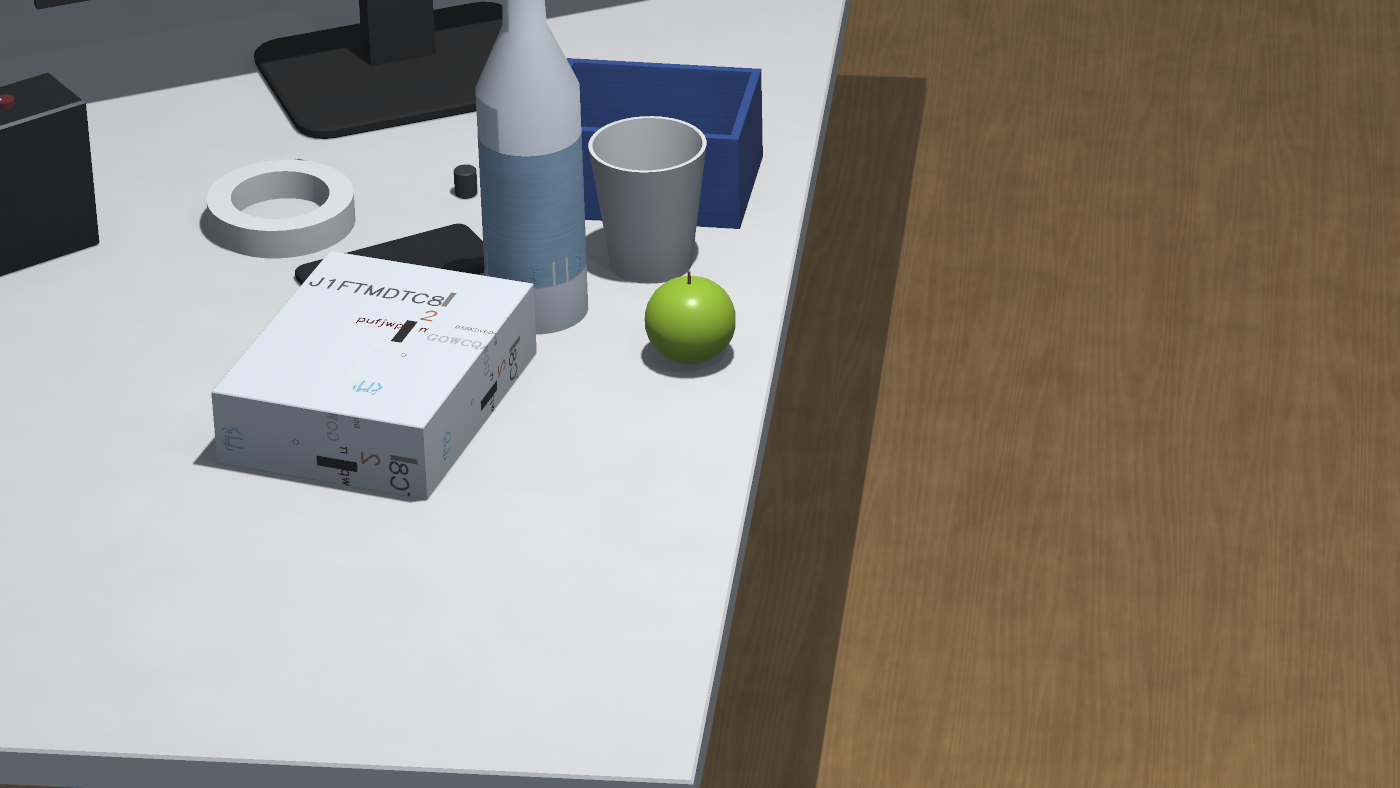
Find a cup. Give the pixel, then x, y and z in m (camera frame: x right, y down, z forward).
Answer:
(649,194), at (-0.037, -0.148, 3.730)

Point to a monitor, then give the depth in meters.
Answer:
(378,66), 4.073 meters

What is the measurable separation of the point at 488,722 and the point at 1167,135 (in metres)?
2.680

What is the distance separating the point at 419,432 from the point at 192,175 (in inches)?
20.72

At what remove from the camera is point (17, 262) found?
12.514 ft

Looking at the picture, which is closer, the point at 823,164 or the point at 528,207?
the point at 528,207

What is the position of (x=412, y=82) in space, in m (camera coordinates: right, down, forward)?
(-0.232, -0.251, 4.048)

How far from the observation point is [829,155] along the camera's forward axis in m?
5.810

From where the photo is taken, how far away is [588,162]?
12.603 feet

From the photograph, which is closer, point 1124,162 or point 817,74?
point 817,74

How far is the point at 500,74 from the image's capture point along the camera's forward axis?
11.899 ft

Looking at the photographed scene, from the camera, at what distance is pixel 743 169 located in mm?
3848

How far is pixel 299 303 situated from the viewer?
364.9 cm

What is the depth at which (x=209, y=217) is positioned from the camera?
3852 millimetres

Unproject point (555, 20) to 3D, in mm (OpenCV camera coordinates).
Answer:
(-120, -309, 4159)

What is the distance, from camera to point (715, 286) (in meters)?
3.662

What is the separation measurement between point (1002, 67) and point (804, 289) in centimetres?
57.4

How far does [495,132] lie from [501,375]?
176mm

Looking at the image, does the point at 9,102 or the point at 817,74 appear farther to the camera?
the point at 817,74
